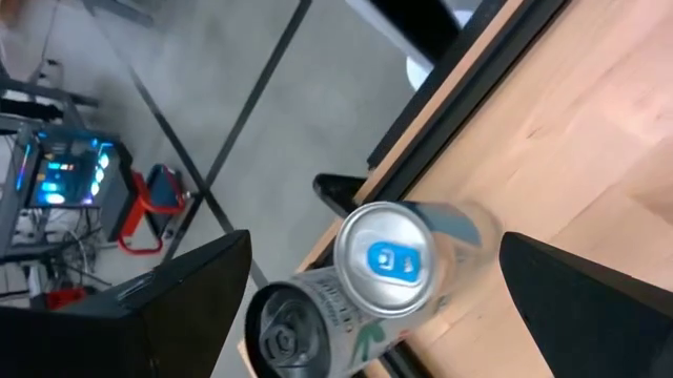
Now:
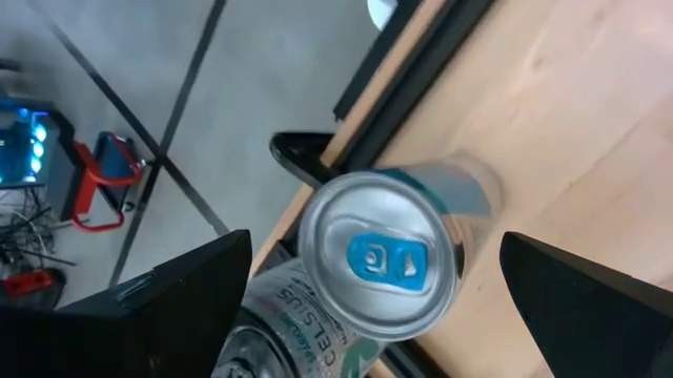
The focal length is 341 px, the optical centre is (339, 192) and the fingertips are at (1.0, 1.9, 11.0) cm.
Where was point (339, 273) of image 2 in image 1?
[360, 271]
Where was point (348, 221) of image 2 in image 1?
[369, 234]
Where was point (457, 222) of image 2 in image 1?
[441, 237]
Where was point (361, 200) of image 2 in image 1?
[379, 220]
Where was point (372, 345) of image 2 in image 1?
[381, 333]
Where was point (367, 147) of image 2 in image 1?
[391, 191]
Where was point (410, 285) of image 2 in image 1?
[408, 278]
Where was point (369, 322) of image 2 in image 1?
[378, 307]
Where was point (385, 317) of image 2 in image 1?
[390, 303]
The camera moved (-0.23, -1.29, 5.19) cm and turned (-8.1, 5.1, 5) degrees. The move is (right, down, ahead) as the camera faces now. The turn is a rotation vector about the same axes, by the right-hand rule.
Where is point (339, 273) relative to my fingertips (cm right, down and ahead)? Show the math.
Same point in image 1: (360, 271)
Lens distortion: small
Corrected for the turn = (360, 271) rotated by (8.1, -5.1, -5) degrees = (334, 221)
Disparity in y = 221 - 273 = -52 px
Pixels from centre = 221 - 192 = 29 px
Depth = (focal length * move down - pixels from centre * move ahead) / disparity = (341 * (-1.29) - 29 * 5.19) / (-52) = (-439.89 - 150.51) / (-52) = -590.4 / (-52) = 11.4 cm
Right of the camera = (x - centre x) * depth / focal length = (339 - 339) * 11.4 / 341 = 0.0 cm
Down from the camera = (y - centre y) * depth / focal length = (273 - 192) * 11.4 / 341 = 2.7 cm
From the fingertips = (right, down, depth) - fingertips = (0.0, 2.7, 11.4) - (1.0, 1.9, 11.0) = (-1.0, 0.8, 0.4) cm
Between the fingers? yes
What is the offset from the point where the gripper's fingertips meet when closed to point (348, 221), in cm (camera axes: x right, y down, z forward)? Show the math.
Same point in image 1: (369, 234)
Lens distortion: small
Corrected for the turn = (369, 234) rotated by (8.1, -5.1, -5) degrees = (340, 184)
Disparity in y = 184 - 221 = -37 px
Pixels from centre = 184 - 192 = -8 px
Depth = (focal length * move down - pixels from centre * move ahead) / disparity = (341 * (-1.29) - (-8) * 5.19) / (-37) = (-439.89 - (-41.52)) / (-37) = -398.37 / (-37) = 10.8 cm
Right of the camera = (x - centre x) * depth / focal length = (348 - 339) * 10.8 / 341 = 0.3 cm
Down from the camera = (y - centre y) * depth / focal length = (221 - 192) * 10.8 / 341 = 0.9 cm
From the fingertips = (right, down, depth) - fingertips = (0.3, 0.9, 10.8) - (1.0, 1.9, 11.0) = (-0.7, -1.0, -0.2) cm
Between the fingers? maybe
